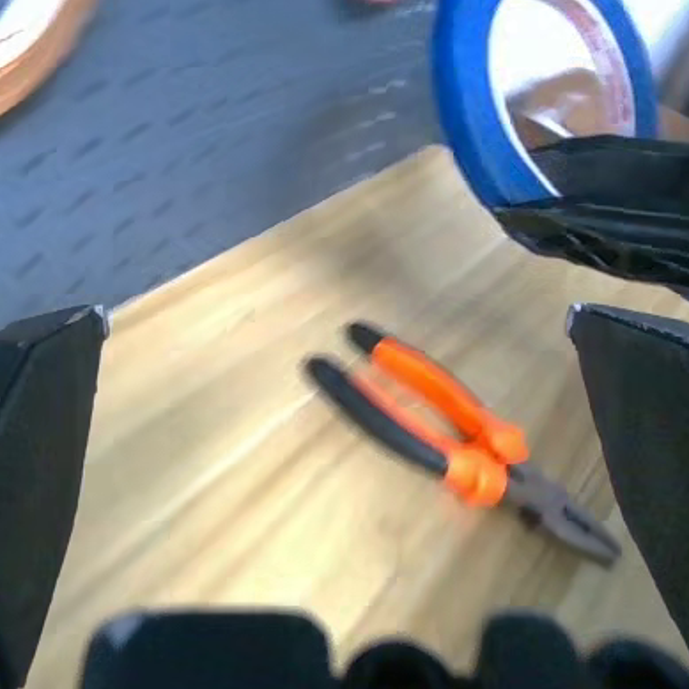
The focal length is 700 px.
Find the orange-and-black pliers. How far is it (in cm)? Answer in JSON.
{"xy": [486, 468], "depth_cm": 30.9}
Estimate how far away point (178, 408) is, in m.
0.311
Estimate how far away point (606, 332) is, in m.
0.099
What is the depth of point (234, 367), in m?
0.337
